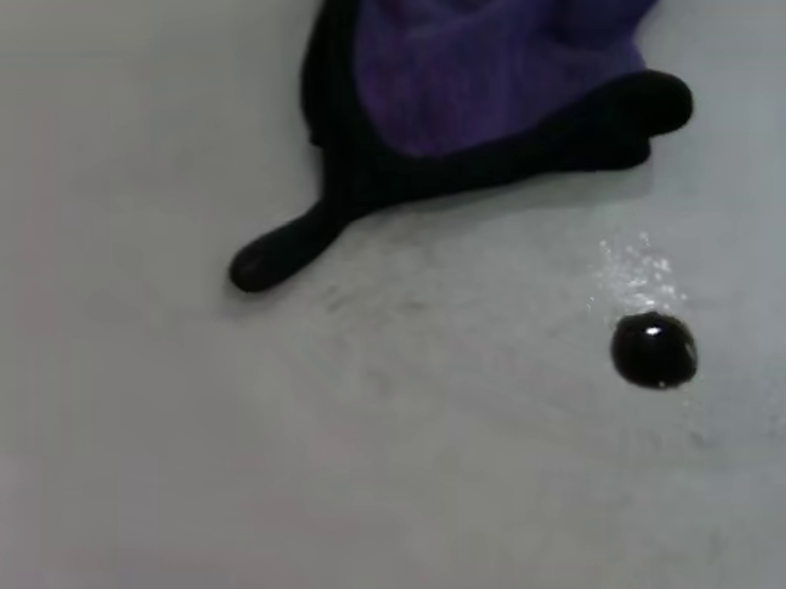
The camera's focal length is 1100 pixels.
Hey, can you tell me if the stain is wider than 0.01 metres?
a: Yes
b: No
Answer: a: Yes
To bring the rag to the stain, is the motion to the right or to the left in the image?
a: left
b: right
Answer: b: right
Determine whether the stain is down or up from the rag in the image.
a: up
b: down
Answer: b: down
